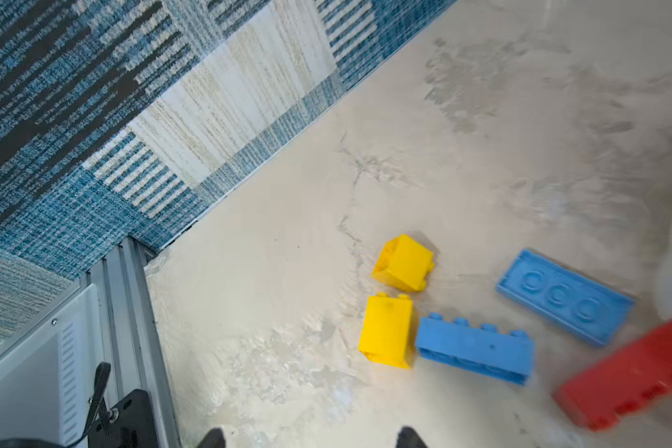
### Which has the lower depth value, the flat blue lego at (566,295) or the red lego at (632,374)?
the red lego

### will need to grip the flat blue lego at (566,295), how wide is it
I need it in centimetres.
3.4 cm

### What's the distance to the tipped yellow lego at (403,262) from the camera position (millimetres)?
247 mm

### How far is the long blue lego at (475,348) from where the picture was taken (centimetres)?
19.6 cm

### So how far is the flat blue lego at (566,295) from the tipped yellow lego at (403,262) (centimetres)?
10.3 cm

